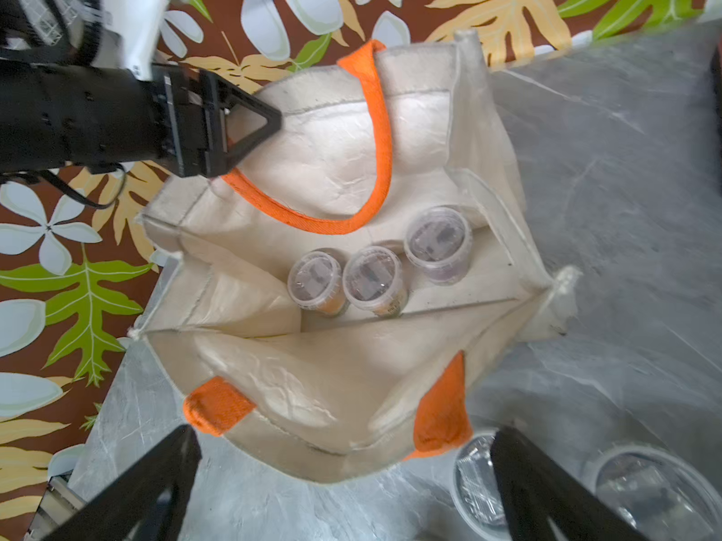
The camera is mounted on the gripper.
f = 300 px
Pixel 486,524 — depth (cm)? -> 22.8 cm
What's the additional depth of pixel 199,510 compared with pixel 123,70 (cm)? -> 18.0 cm
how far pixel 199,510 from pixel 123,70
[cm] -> 45.0 cm
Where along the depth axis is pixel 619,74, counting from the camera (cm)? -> 39.8 cm
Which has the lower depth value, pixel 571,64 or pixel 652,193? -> pixel 652,193
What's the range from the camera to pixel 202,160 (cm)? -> 21.9 cm
